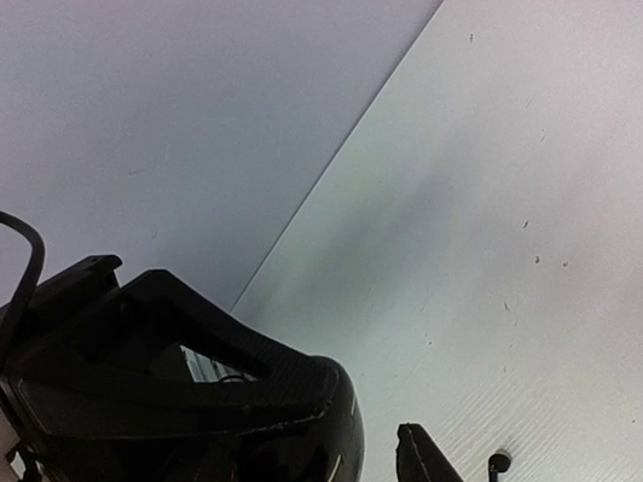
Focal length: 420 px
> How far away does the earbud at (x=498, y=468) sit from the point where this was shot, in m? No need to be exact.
~0.28 metres.
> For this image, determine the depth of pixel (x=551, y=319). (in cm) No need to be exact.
~30 centimetres.
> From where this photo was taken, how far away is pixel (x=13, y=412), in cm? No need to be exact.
~10 centimetres.
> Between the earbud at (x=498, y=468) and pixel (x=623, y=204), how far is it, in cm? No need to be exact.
~23 centimetres.
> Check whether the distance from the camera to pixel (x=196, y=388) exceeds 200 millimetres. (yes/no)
No.
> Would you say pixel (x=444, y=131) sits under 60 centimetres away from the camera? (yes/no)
Yes.
